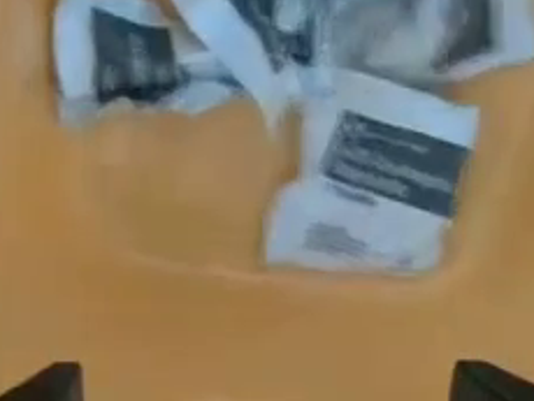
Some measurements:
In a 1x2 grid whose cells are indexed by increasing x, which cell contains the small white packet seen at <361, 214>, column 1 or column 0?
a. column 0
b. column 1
b
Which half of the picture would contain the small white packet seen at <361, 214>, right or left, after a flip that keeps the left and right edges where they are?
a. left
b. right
b
